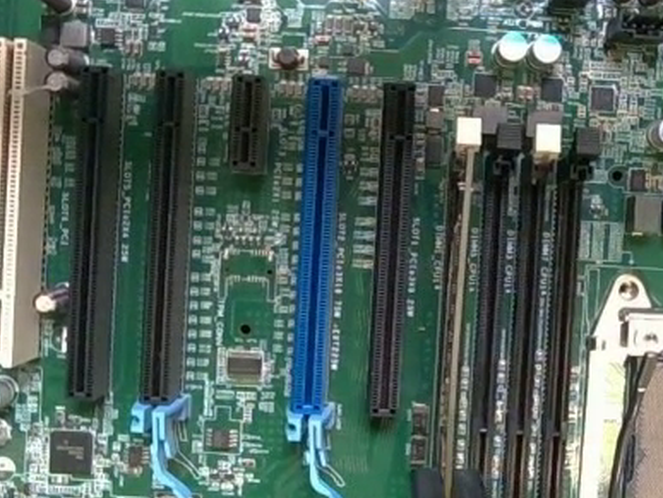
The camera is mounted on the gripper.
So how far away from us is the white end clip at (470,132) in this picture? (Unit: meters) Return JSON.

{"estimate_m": 0.170}

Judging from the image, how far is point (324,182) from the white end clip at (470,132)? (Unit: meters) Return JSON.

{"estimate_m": 0.042}

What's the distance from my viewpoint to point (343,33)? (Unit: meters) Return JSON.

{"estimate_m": 0.191}

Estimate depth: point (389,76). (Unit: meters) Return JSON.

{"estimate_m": 0.190}

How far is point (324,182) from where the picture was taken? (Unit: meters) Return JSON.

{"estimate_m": 0.186}

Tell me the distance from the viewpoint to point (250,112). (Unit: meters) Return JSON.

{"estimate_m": 0.187}

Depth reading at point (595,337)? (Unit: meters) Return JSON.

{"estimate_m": 0.187}

